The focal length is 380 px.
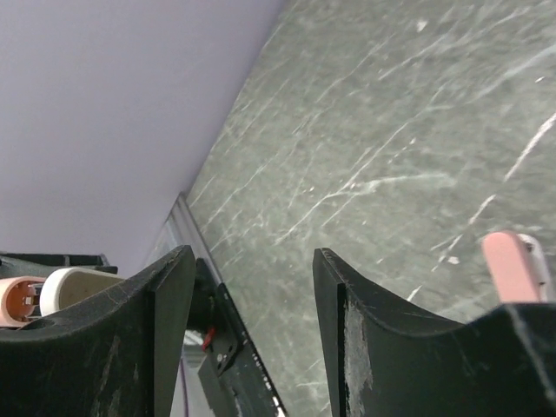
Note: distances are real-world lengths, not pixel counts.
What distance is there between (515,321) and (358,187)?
1.321 feet

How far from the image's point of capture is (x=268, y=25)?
68.6 cm

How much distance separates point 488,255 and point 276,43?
0.518 meters

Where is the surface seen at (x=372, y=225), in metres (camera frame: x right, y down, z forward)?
(0.099, 0.018, 0.403)

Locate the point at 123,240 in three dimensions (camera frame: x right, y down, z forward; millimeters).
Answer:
(-331, 68, 797)

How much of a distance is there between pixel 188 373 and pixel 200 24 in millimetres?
583

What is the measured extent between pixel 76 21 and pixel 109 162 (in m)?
0.239

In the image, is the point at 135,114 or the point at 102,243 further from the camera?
the point at 102,243

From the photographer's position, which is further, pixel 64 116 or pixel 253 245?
pixel 64 116

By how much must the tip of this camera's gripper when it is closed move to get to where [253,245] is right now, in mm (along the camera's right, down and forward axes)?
(-27, 37, 410)

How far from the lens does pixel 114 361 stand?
7.1 cm

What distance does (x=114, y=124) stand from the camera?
66.1cm

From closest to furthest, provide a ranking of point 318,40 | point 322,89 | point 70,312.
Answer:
point 70,312
point 322,89
point 318,40

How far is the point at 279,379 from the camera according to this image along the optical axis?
454 millimetres

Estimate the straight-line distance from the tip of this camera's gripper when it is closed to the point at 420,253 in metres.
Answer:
0.249

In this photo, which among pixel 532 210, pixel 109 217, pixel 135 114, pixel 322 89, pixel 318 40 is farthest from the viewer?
pixel 109 217

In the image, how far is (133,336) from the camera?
0.081 m

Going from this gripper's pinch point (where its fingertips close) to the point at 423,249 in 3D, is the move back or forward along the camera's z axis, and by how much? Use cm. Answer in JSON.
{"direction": "forward", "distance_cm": 20.3}

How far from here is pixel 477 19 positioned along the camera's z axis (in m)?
0.365

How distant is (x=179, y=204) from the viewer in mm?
791

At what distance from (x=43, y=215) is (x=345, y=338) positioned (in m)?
0.756

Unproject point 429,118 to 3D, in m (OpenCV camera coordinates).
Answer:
(0.151, -0.090, 0.379)

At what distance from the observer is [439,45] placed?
0.392m

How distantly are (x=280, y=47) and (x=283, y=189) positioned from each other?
26.4 cm

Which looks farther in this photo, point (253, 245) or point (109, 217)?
point (109, 217)

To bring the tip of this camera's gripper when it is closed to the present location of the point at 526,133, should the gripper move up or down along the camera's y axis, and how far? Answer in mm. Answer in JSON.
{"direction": "up", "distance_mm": 79}

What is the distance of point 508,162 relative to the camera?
313 mm
